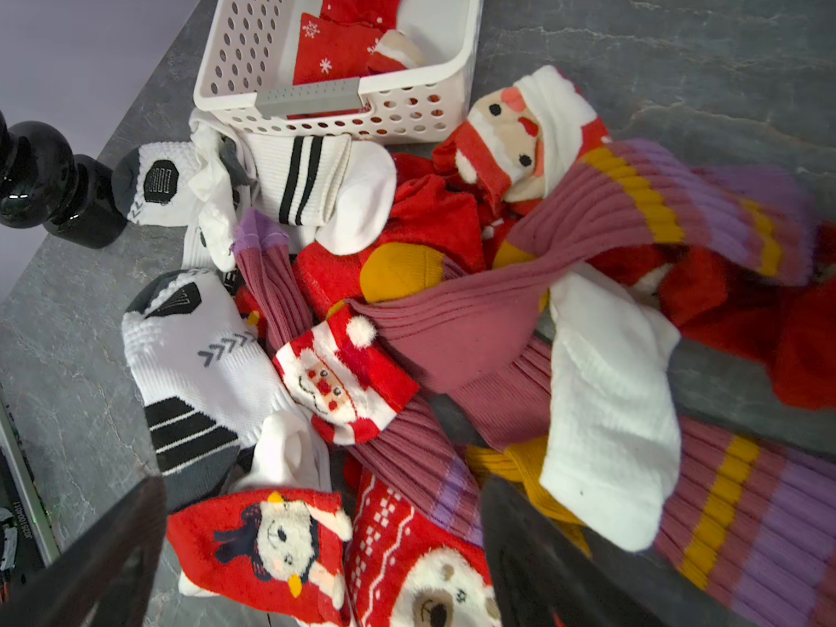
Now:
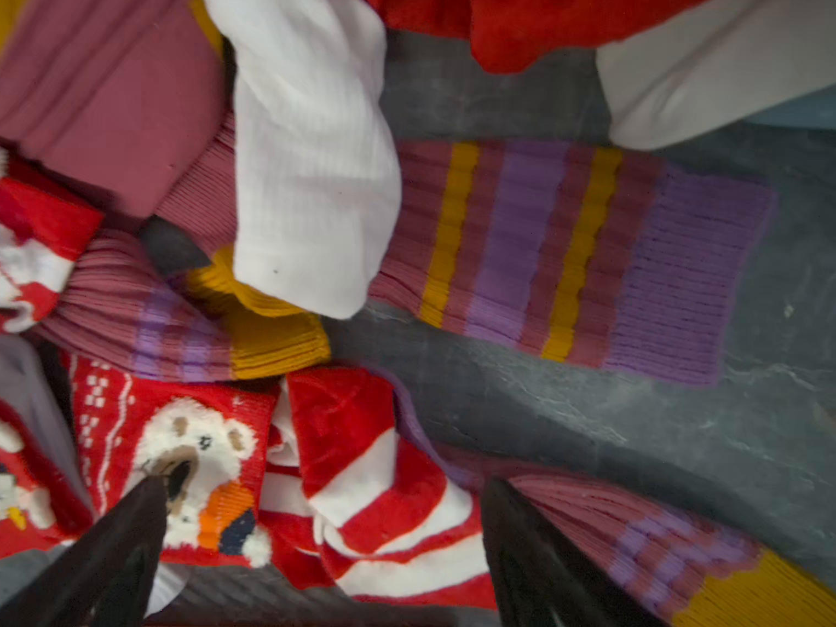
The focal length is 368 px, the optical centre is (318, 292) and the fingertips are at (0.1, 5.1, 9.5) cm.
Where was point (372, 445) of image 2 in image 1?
out of view
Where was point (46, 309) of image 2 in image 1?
[367, 438]
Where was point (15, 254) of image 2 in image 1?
[361, 395]
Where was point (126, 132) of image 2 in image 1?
[459, 344]
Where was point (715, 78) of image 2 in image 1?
out of view
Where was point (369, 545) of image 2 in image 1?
out of view
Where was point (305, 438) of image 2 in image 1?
out of view
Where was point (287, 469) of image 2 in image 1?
out of view
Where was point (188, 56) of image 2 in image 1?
[522, 317]
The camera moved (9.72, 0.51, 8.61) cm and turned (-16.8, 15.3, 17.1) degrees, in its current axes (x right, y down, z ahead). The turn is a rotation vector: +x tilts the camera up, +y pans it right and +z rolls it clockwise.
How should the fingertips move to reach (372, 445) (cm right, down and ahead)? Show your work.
Same point in image 1: out of view, so can't triangulate
Depth: about 12.4 cm
Right of the camera: about 1.8 cm
Down from the camera: about 4.8 cm
From the fingertips = (right, down, depth) - fingertips = (1.8, 4.8, 12.4) - (0.1, 5.1, 9.5) = (1.7, -0.3, 2.9) cm
Between the fingers? no
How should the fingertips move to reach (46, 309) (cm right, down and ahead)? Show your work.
Same point in image 1: (367, 438)
Lens distortion: small
Corrected for the turn = (367, 438) rotated by (16.8, -15.3, -17.1) degrees = (291, 318)
Shift in x = 291 - 46 = 245 px
Pixels from centre = 291 - 318 = -27 px
Depth = (focal length * move right - pixels from centre * move ahead) / shift = (368 * 9.72 - (-27) * 8.61) / 245 = (3576.96 - (-232.47)) / 245 = 3809.43 / 245 = 15.5 cm
Right of the camera = (x - centre x) * depth / focal length = (46 - 318) * 15.5 / 368 = -11.5 cm
Down from the camera = (y - centre y) * depth / focal length = (309 - 292) * 15.5 / 368 = 0.7 cm
From the fingertips = (right, down, depth) - fingertips = (-11.5, 0.7, 15.5) - (0.1, 5.1, 9.5) = (-11.6, -4.4, 6.0) cm
Between the fingers? no
